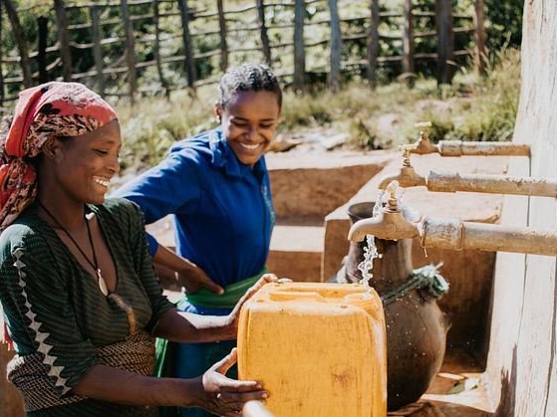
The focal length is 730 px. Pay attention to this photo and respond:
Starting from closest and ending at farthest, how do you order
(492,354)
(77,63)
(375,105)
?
(492,354) < (375,105) < (77,63)

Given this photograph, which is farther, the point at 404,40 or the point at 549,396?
the point at 404,40

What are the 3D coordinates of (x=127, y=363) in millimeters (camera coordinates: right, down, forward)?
(-419, 431, 2048)

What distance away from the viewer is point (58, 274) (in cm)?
186

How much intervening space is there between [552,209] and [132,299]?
123 centimetres

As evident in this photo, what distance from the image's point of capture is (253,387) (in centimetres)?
147

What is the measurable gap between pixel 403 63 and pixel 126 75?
180 inches

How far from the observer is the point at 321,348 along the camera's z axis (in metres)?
1.40

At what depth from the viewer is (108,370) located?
1859 millimetres

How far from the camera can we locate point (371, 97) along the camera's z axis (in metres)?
9.41

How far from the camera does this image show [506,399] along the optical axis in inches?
105

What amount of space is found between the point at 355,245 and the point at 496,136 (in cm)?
339

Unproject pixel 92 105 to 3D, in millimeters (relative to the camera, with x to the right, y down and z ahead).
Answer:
(-489, -270, 1947)

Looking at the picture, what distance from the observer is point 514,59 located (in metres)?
6.83

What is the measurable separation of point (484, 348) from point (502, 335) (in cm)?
70

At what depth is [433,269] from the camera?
9.95 feet

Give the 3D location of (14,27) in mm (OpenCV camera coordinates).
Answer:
(-3638, -2503, 10274)

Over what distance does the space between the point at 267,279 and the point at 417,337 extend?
1.15 m

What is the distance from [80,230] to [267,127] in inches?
36.1

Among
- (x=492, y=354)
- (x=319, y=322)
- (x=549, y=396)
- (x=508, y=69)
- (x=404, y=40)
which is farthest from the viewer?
(x=404, y=40)

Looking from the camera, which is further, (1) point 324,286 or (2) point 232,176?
(2) point 232,176

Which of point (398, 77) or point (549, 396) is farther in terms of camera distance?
point (398, 77)

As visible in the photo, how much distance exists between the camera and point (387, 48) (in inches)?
496
